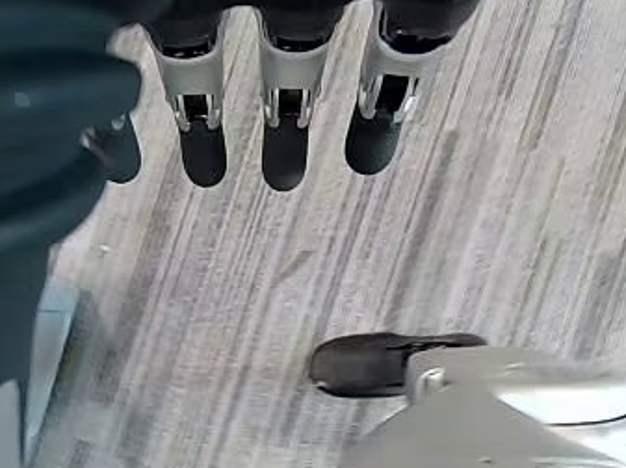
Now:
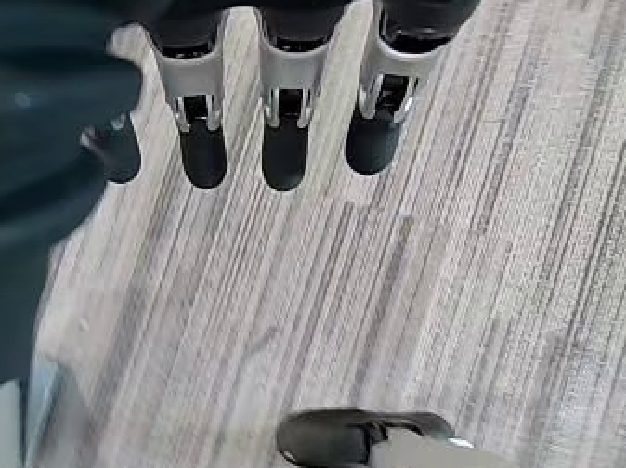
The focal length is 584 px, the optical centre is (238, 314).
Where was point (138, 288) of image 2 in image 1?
[163, 211]
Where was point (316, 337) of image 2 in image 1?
[352, 260]
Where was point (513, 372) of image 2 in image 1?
[562, 294]
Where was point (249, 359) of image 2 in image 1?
[280, 283]
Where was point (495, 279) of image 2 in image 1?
[545, 197]
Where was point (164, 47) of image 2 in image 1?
on the gripper
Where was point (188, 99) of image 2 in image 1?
on the gripper
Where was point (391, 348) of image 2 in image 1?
[430, 269]
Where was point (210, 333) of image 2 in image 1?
[238, 253]
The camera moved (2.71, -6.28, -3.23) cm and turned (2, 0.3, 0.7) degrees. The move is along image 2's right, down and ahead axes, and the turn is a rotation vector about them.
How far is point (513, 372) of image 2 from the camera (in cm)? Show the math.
In image 1: (562, 294)
Lens distortion: small
Without the rotation = (562, 294) rotated by (-2, -0.3, -0.7) degrees = (558, 310)
Parallax in y = 310 - 372 = -62 px
Pixels from centre = 310 - 314 = -4 px
Depth = (focal length · move down - pixels from centre · move ahead) / parallax = (584 · (-6.28) - (-4) · (-3.23)) / (-62) = (-3667.52 - 12.92) / (-62) = -3680.44 / (-62) = 59.4 cm
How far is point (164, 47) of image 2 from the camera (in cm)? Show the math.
In image 1: it moves with the camera, so can't triangulate
Depth by eye ≈ 13.1 cm
